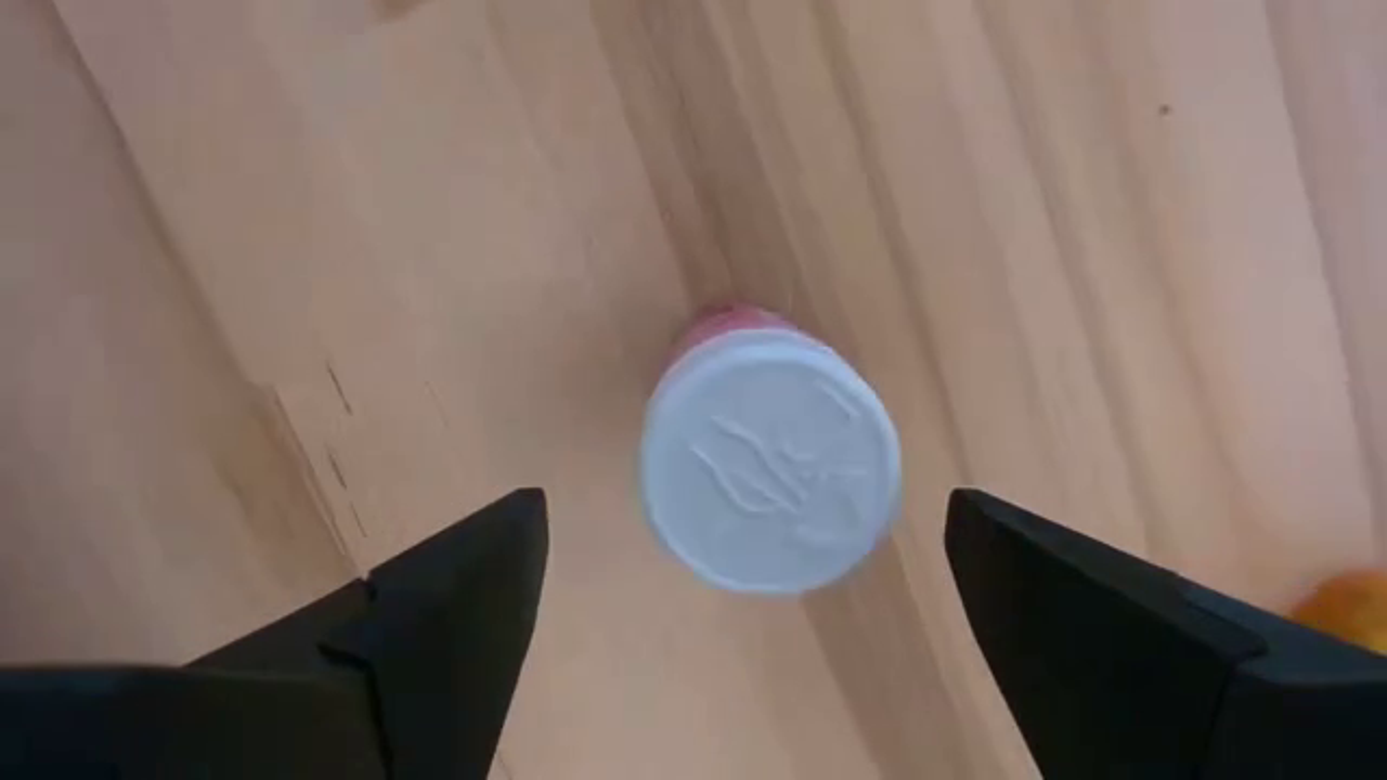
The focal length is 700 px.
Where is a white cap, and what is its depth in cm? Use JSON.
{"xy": [768, 445], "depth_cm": 9.9}
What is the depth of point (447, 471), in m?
0.18
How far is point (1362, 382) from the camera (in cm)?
17.4
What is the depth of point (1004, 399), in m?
0.18
